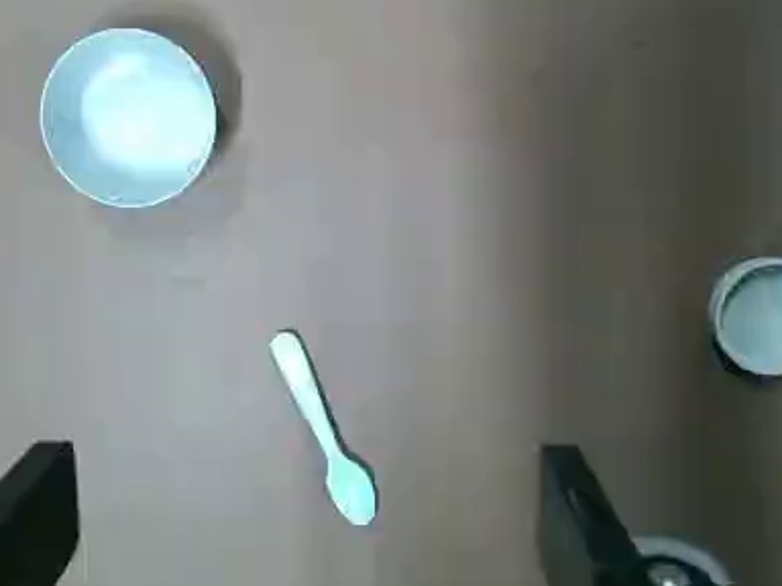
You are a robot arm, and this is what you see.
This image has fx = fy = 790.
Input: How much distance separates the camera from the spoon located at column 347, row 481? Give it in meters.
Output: 0.594
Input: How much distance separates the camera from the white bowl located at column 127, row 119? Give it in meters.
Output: 0.565
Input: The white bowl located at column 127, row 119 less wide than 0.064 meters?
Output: Nope.
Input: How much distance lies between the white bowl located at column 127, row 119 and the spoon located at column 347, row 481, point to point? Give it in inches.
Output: 12.3
